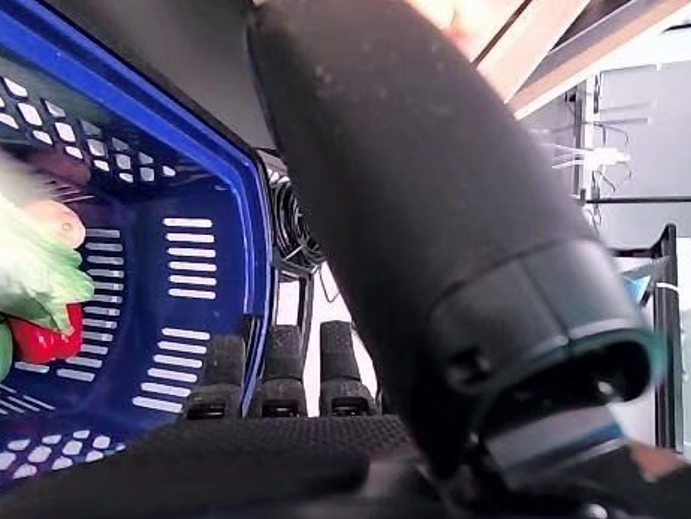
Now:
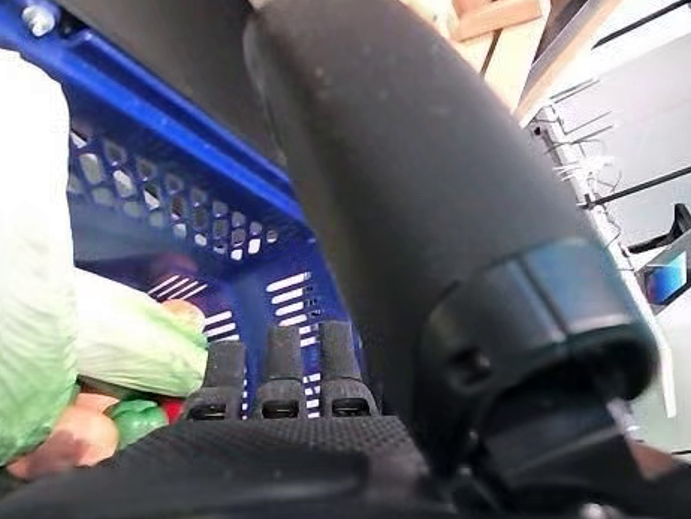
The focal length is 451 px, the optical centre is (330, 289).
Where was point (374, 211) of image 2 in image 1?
on the gripper
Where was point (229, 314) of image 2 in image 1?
[116, 234]
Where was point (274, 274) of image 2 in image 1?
[173, 210]
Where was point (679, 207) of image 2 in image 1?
[670, 227]
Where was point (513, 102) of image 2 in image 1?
[506, 94]
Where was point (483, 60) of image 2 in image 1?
[503, 22]
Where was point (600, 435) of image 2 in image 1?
on the gripper
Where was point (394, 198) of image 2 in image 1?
on the gripper
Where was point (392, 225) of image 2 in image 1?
on the gripper
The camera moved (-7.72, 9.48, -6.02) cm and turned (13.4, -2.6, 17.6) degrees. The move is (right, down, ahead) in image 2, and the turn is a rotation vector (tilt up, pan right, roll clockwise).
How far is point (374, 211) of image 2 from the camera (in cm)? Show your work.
In image 1: it moves with the camera, so can't triangulate
Estimated depth ≈ 6.4 cm
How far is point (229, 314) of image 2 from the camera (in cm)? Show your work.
In image 1: (116, 234)
Lens distortion: small
Without the rotation = (116, 234) rotated by (-13.4, 2.6, -17.6) degrees = (147, 402)
Parallax in y = 402 − 314 = 88 px
Pixels from centre = 402 − 289 = 113 px
Depth = (focal length × move down − pixels from centre × move ahead) ÷ parallax = (451 × 9.48 − 113 × (-6.02)) ÷ 88 = (4275.48 − (-680.26)) ÷ 88 = 4955.74 ÷ 88 = 56.3 cm
